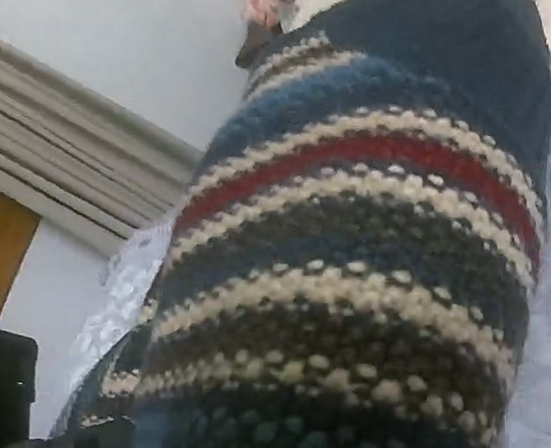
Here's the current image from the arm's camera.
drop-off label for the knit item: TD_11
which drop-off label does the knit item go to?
TD_11
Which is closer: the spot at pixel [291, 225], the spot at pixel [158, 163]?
Going with the spot at pixel [291, 225].
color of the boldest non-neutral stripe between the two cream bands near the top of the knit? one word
red
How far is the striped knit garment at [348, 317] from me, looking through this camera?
It's 8.3 cm away.
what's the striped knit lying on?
a whitish, textured surface
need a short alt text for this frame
A chunky striped knit fills most of a tilted, slightly blurry close-up indoors.
